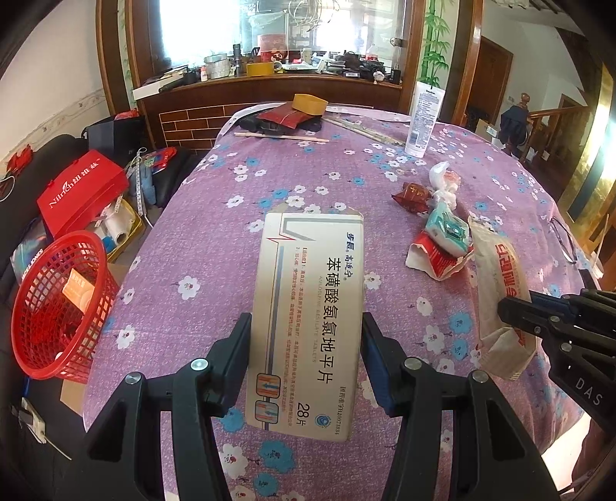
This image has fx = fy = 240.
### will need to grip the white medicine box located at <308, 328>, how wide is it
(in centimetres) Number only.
4.9

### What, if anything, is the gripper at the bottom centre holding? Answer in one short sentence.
It is holding a white medicine box with Chinese writing on it.

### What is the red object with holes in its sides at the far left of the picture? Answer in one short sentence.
It is a red plastic basket.

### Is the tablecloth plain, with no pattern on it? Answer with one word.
No

